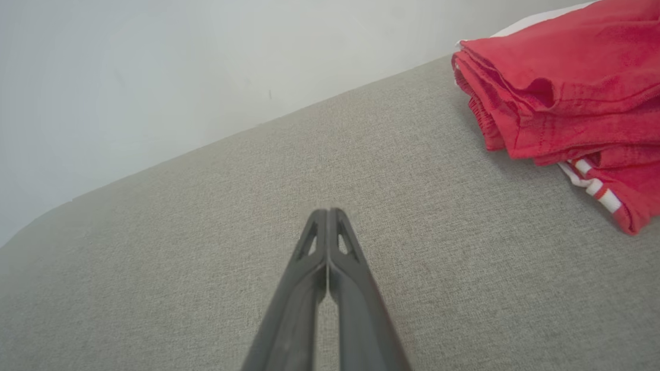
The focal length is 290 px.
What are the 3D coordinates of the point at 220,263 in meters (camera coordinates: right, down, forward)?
(-0.087, 0.062, 0.232)

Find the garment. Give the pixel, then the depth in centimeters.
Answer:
[592,74], 16.9 centimeters

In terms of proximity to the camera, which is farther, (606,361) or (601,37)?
(601,37)

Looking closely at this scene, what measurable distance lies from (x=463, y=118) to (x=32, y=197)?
1.008 meters

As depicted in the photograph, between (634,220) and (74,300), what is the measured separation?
42.7 centimetres

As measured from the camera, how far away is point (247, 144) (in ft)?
1.336

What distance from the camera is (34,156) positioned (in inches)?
26.87

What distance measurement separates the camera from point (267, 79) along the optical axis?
0.608 meters

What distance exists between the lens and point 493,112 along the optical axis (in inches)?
7.59

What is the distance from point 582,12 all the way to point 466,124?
0.113 metres

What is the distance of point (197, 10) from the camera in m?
0.542

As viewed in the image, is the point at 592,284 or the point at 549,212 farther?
the point at 549,212

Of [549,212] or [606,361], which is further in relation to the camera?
[549,212]

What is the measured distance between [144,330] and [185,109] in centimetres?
52.9

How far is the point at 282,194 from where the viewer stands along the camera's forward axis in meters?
0.272

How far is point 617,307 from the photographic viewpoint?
12.5 centimetres

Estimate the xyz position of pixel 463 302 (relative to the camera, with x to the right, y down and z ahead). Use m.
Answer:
(0.073, 0.064, 0.152)

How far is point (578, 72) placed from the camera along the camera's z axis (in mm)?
174
